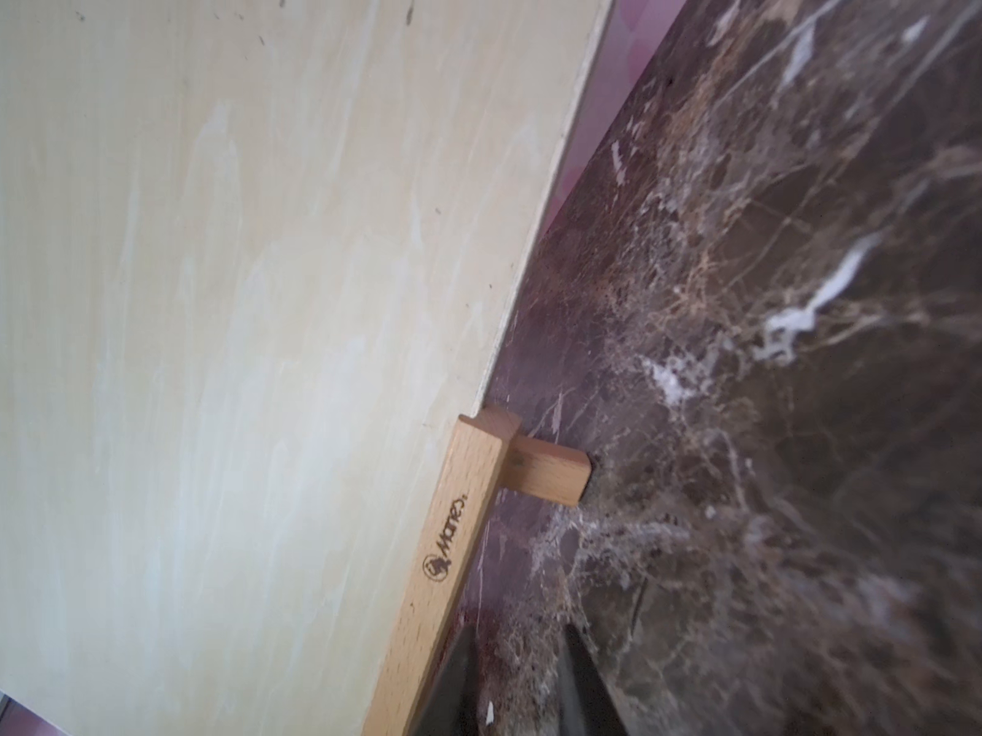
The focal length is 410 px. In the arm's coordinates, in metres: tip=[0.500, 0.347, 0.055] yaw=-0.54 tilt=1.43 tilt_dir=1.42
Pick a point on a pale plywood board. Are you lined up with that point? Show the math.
Pale plywood board: at (237, 195)
Spot straight below the gripper: (681, 621)
Error right in the image ≈ 0.015 m (measured in the arm's xy plane; from this camera angle, the point appears left of the landing spot)
Error up in the image ≈ 0.086 m
Image right, in the arm's axes = (cos(yaw), sin(yaw)) = (cos(-0.54), sin(-0.54)) = (0.858, -0.514)
Image up, in the arm's axes = (-sin(yaw), cos(yaw)) = (0.514, 0.858)
Move = error right × image right + error up × image up = 0.015 × (0.858, -0.514) + 0.086 × (0.514, 0.858) = (0.057, 0.066) m
Target = tip + move = (0.500, 0.347) + (0.057, 0.066) = (0.557, 0.413) m
Length of the move = √(0.057² + 0.066²) = 0.087 m
Lined up (within 0.02 m)? 0.087 ≥ 0.02, so no
